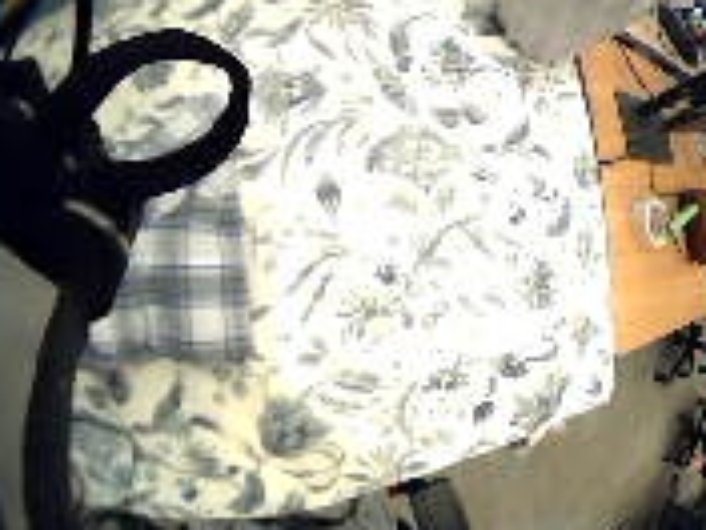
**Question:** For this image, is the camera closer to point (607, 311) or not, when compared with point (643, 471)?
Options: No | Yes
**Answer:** Yes

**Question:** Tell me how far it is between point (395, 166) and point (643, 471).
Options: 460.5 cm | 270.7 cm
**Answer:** 270.7 cm

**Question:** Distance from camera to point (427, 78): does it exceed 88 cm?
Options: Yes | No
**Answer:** No

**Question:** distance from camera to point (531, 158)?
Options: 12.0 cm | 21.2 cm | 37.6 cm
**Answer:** 37.6 cm

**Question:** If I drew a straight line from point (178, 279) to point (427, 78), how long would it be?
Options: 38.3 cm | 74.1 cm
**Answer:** 38.3 cm

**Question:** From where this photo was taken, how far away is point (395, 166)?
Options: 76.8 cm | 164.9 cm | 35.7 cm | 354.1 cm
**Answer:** 35.7 cm

